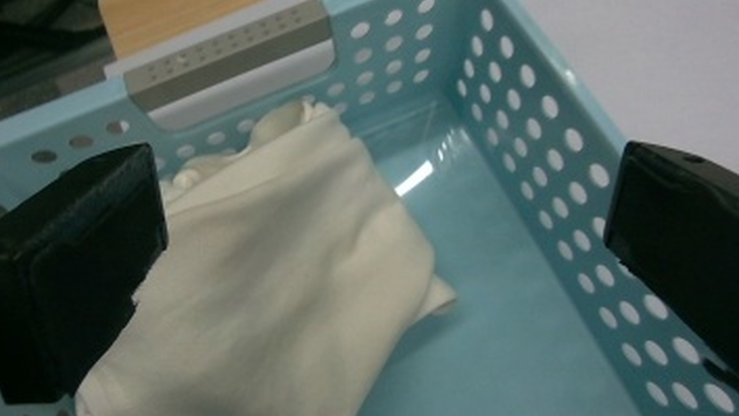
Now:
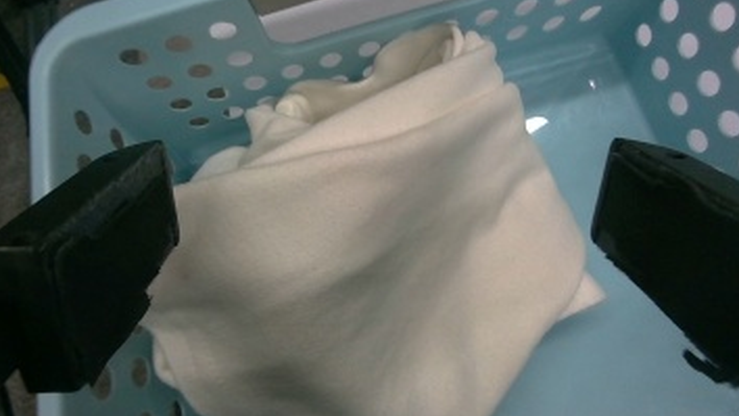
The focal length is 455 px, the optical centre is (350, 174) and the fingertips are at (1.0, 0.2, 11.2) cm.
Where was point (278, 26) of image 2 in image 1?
[164, 118]
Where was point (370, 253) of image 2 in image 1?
[237, 281]
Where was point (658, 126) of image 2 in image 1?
[486, 154]
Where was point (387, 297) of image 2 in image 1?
[260, 316]
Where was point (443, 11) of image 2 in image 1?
[298, 90]
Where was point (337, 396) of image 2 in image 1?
[223, 400]
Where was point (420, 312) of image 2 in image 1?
[296, 328]
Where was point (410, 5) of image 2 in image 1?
[268, 89]
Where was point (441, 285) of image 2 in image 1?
[312, 304]
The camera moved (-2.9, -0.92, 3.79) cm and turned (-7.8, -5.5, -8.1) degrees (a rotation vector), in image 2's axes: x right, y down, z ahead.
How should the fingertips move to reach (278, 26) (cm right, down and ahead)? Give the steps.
Same point in image 1: (164, 118)
Lens distortion: small
With the camera's turn undone = (164, 118) rotated by (7.8, 5.5, 8.1) degrees = (222, 34)
Parallax in x = 222 - 278 = -56 px
Pixels from centre = 222 - 350 = -128 px
Depth = (focal length · move right - pixels from centre · move ahead) / parallax = (455 · (-2.9) - (-128) · 3.79) / (-56) = (-1319.5 - (-485.12)) / (-56) = -834.38 / (-56) = 14.9 cm
Right of the camera = (x - centre x) · depth / focal length = (278 - 350) · 14.9 / 455 = -2.4 cm
Down from the camera = (y - centre y) · depth / focal length = (26 - 174) · 14.9 / 455 = -4.8 cm
From the fingertips = (right, down, depth) - fingertips = (-2.4, -4.8, 14.9) - (1.0, 0.2, 11.2) = (-3.4, -5.0, 3.7) cm
Would closing now pinch that exact spot? no
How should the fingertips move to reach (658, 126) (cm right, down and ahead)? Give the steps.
Same point in image 1: (486, 154)
Lens distortion: small
With the camera's turn undone = (486, 154) rotated by (7.8, 5.5, 8.1) degrees = (543, 113)
Parallax in x = 543 - 658 = -115 px
Pixels from centre = 543 - 350 = 193 px
Depth = (focal length · move right - pixels from centre · move ahead) / parallax = (455 · (-2.9) - 193 · 3.79) / (-115) = (-1319.5 - 731.47) / (-115) = -2050.97 / (-115) = 17.8 cm
Right of the camera ≈ 12.2 cm
Down from the camera ≈ -1.9 cm
From the fingertips = (right, down, depth) - fingertips = (12.2, -1.9, 17.8) - (1.0, 0.2, 11.2) = (11.2, -2.1, 6.6) cm
Would closing now pinch that exact spot? no
